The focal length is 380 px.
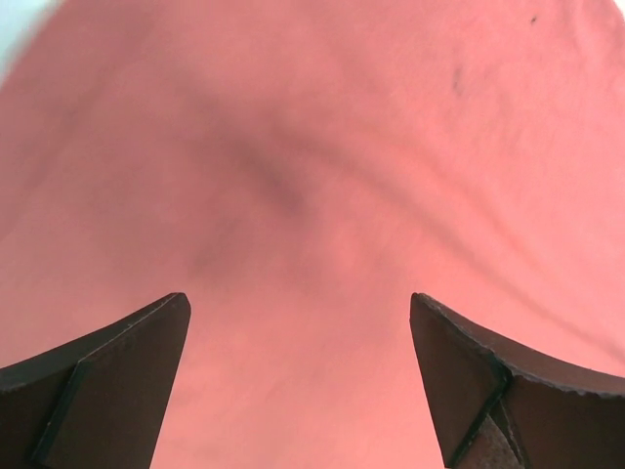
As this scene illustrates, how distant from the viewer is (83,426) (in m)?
0.080

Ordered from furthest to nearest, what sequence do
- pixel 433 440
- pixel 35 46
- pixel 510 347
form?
pixel 433 440
pixel 35 46
pixel 510 347

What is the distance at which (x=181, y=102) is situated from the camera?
0.582 feet

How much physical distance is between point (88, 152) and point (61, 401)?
0.136 m

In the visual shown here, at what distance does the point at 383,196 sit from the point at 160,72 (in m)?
0.128

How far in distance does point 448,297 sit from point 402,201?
0.076 m

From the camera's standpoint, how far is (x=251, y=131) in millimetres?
189

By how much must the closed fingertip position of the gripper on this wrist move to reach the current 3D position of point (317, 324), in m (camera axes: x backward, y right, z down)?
(-0.084, 0.008, 0.029)

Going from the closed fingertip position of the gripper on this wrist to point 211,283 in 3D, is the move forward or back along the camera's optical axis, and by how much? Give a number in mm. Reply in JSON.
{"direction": "forward", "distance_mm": 60}

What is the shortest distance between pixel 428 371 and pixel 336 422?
0.523 ft

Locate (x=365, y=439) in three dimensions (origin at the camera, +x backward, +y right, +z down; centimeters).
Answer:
(-27.0, 3.4, 14.4)

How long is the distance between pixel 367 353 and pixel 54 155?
0.204 m

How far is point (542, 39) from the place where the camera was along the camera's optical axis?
209 mm

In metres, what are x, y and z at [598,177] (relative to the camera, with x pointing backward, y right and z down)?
(-0.246, 0.183, -0.039)

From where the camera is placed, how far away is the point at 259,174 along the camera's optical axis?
196 millimetres

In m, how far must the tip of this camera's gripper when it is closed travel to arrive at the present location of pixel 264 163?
0.080

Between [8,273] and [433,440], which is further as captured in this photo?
[433,440]

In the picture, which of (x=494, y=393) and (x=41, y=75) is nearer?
(x=494, y=393)

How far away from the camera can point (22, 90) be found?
0.162 metres

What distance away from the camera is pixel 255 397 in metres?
0.238

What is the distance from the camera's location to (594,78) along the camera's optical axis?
0.735 ft

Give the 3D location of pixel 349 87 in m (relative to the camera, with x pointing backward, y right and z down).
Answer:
(-0.193, 0.015, -0.076)

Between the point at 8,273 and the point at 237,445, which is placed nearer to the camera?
the point at 8,273

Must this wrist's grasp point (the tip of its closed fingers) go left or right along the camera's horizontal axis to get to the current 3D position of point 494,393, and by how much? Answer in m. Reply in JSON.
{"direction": "right", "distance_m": 0.045}

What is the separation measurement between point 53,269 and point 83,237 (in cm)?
2.2

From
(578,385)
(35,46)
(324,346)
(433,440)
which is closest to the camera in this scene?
(578,385)

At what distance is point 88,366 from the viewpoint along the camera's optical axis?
0.268 feet
